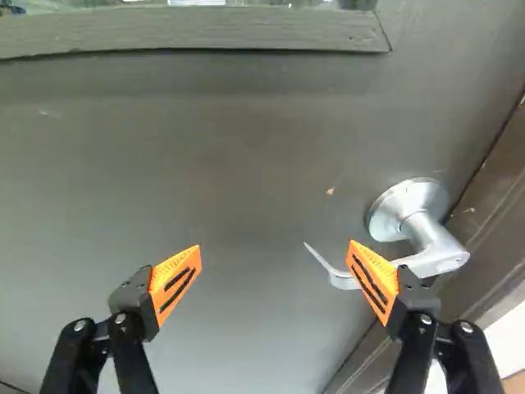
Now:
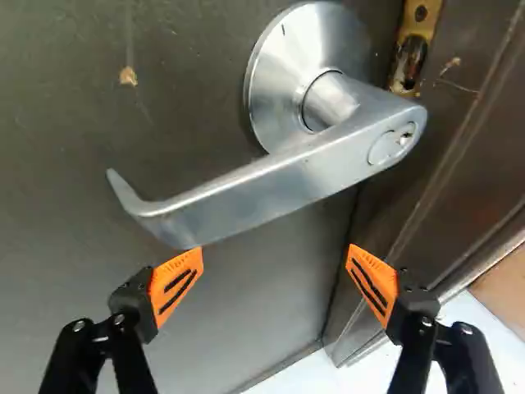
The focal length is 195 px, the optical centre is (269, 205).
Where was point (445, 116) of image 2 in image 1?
[464, 232]
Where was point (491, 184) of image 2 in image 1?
[483, 275]
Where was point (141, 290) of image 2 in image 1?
on the gripper
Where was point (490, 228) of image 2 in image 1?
[480, 301]
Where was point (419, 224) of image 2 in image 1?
[440, 289]
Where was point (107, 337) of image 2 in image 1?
on the gripper
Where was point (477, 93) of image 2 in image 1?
[481, 228]
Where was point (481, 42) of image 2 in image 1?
[486, 207]
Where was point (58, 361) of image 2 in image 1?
on the gripper
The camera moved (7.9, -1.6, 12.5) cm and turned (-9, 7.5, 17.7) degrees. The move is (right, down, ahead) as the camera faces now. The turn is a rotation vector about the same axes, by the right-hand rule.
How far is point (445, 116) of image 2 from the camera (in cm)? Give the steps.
In image 1: (464, 232)
Lens distortion: small
Corrected for the turn = (464, 232) rotated by (9, -7.5, -17.7) degrees = (416, 149)
Disparity in y = 149 - 116 = 33 px
Pixels from centre = 149 - 205 = -56 px
Depth = (focal length * move down - pixels from centre * move ahead) / disparity = (195 * (-1.6) - (-56) * 12.5) / 33 = (-312 - (-700)) / 33 = 388 / 33 = 11.8 cm
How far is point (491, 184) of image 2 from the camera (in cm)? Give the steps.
In image 1: (483, 275)
Lens distortion: too large to triangulate
Depth by eye ~ 11.0 cm
